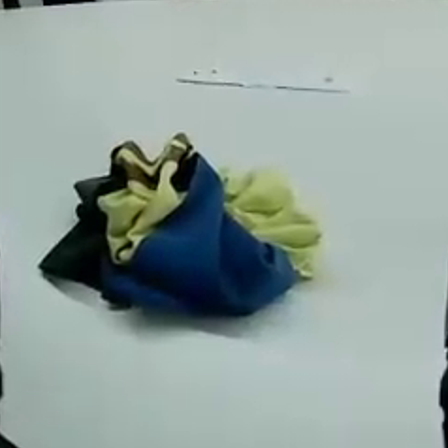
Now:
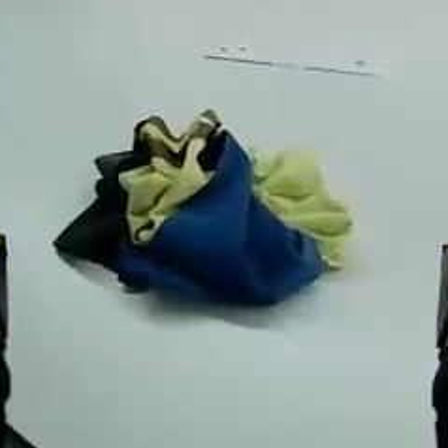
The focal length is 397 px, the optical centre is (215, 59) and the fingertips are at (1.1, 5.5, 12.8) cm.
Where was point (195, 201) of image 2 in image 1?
[170, 221]
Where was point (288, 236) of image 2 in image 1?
[260, 249]
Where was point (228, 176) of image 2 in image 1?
[200, 195]
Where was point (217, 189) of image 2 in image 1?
[190, 208]
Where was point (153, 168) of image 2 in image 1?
[130, 191]
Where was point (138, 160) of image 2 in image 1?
[115, 184]
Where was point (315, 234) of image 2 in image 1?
[285, 246]
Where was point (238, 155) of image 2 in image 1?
[209, 175]
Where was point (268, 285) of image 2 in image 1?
[243, 297]
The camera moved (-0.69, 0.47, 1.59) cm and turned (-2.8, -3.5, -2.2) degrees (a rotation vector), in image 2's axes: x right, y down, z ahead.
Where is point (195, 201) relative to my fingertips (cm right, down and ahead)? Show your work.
Match in image 1: (170, 221)
Lens distortion: too large to triangulate
Depth by eye ≈ 28.6 cm
Right of the camera ≈ -1.5 cm
Down from the camera ≈ 10.7 cm
From the fingertips = (right, down, depth) - fingertips = (-1.5, 10.7, 28.6) - (1.1, 5.5, 12.8) = (-2.6, 5.2, 15.8) cm
Would closing now pinch that exact spot? no
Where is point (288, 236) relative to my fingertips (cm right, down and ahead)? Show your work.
Match in image 1: (260, 249)
Lens distortion: too large to triangulate
Depth by eye ≈ 24.8 cm
Right of the camera ≈ 5.0 cm
Down from the camera ≈ 12.0 cm
From the fingertips = (right, down, depth) - fingertips = (5.0, 12.0, 24.8) - (1.1, 5.5, 12.8) = (3.9, 6.5, 12.0) cm
Would closing now pinch that exact spot? no
